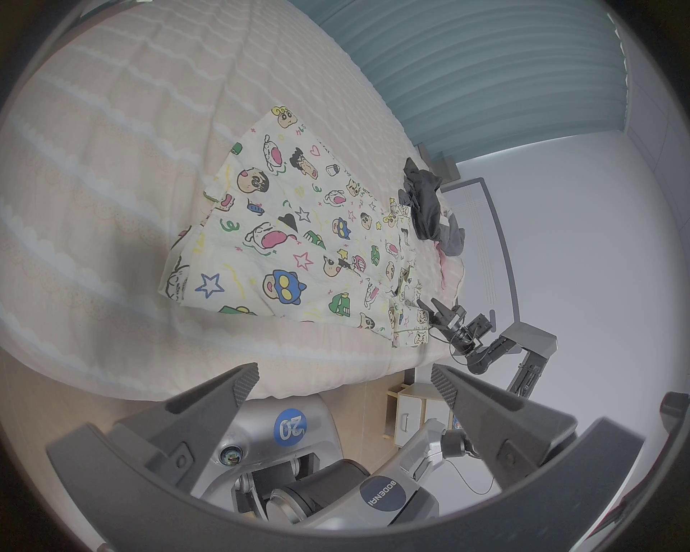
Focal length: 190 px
Okay, point x=184, y=342 versus point x=427, y=380: which one's closer to the camera?
Answer:
Point x=184, y=342.
How far off is point x=378, y=436 from whoever took this picture?
Answer:
106 centimetres.
How much distance separates the camera from point x=321, y=279?
Answer:
26 centimetres.
How much farther into the scene does point x=428, y=266 lie than point x=272, y=308?
Answer:
58 centimetres.
Estimate the distance from the camera to point x=298, y=272.
Answer:
23 centimetres.
I need the actual distance from point x=272, y=308 to point x=428, y=266, not the on-screen one.
Answer:
74 centimetres.
